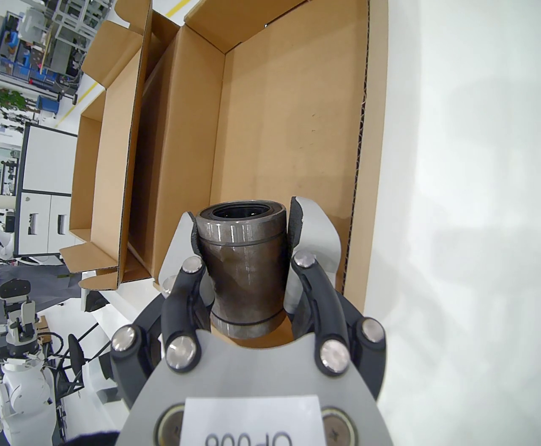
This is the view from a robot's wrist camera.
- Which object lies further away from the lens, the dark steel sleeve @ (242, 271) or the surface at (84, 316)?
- the surface at (84, 316)
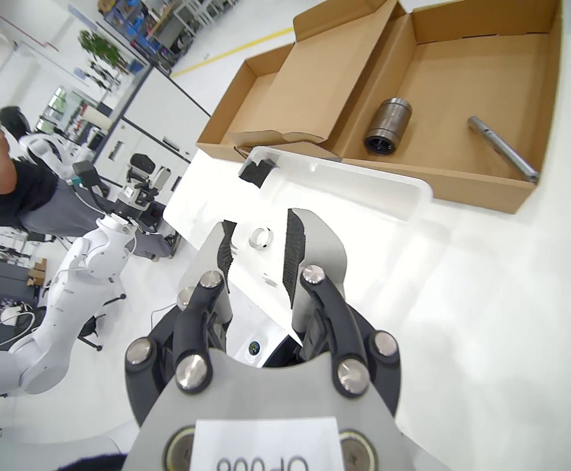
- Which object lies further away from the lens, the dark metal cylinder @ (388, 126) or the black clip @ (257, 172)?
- the black clip
